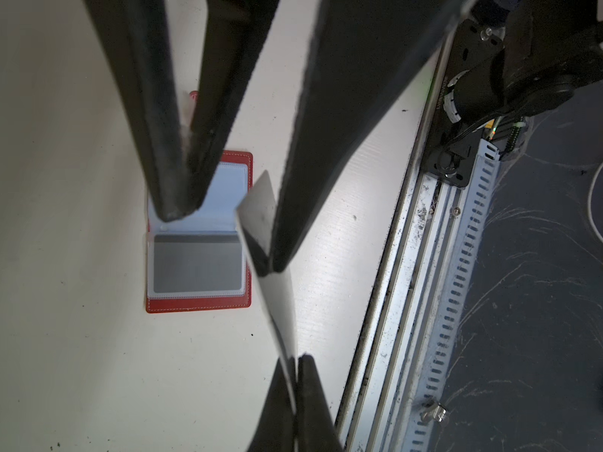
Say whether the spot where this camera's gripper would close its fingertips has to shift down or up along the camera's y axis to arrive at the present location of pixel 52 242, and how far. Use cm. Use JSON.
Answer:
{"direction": "up", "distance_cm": 3.6}

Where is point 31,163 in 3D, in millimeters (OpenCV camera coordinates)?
(-251, -55, 228)

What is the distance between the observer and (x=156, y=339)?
0.839 ft

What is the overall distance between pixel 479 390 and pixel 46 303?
52.1 cm

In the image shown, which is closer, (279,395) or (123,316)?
(279,395)

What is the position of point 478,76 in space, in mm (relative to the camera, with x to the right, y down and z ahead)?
(194, -154, 280)

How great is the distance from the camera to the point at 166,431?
26.0 centimetres

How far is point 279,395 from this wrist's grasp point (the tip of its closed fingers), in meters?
0.02

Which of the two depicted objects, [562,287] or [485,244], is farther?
[562,287]

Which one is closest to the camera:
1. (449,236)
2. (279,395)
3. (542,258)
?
(279,395)

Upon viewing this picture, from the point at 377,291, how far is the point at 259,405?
0.18m

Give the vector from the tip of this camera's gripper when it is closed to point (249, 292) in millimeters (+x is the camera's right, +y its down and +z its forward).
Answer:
(-56, 18, 182)

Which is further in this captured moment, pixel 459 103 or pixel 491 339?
pixel 491 339

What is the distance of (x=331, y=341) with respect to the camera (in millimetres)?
301

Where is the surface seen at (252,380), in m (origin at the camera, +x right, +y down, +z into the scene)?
(-0.055, 0.162, 0.280)

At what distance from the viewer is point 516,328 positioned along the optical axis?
36.6cm

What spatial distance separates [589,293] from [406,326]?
0.32 meters

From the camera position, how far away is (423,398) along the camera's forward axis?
1.085ft

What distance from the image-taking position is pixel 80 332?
240 mm

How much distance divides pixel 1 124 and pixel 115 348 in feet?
0.72

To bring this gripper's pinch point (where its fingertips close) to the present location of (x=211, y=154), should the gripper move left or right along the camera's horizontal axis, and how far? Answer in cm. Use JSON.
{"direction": "left", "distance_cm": 2.8}

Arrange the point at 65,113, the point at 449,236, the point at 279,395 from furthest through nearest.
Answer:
the point at 449,236
the point at 65,113
the point at 279,395

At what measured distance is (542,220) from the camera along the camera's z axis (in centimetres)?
37.3

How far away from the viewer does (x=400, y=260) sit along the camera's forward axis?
0.32 m

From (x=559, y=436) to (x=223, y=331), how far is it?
0.53 metres

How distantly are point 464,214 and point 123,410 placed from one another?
44.8cm

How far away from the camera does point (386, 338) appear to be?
1.038 feet
